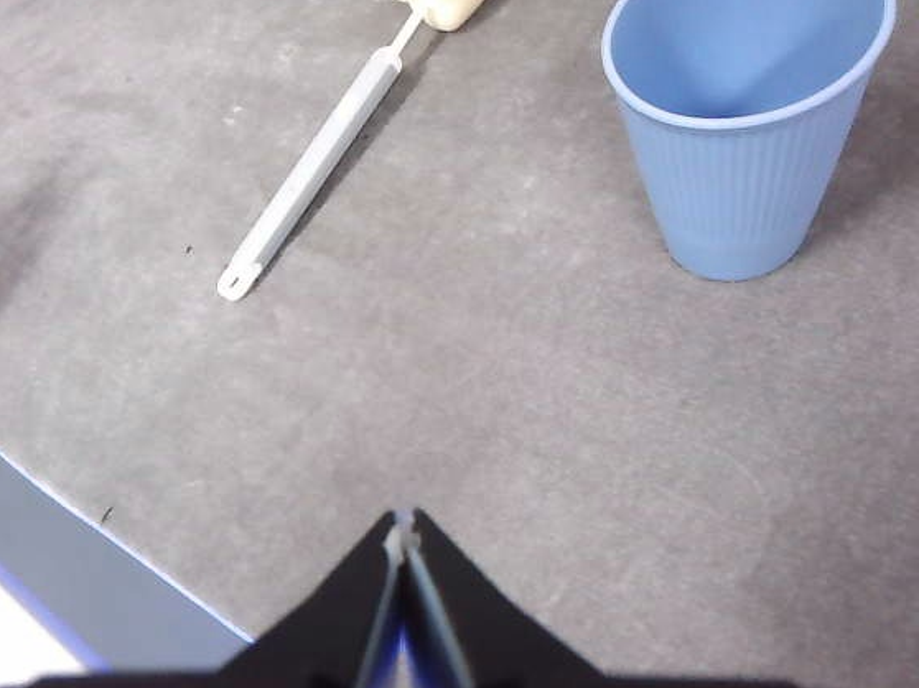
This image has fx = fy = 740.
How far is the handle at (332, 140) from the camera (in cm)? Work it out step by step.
Real size ≈ 16.6 cm
Edges: (224, 297), (394, 51)
Size in the image = √((394 - 224)² + (297 - 51)²) = 299 px
Depth = focal length × real size / size in the image = 740 × 16.6 / 299 = 41.1 cm
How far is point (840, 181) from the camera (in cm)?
31.2
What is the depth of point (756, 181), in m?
0.241
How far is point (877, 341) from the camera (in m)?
0.281
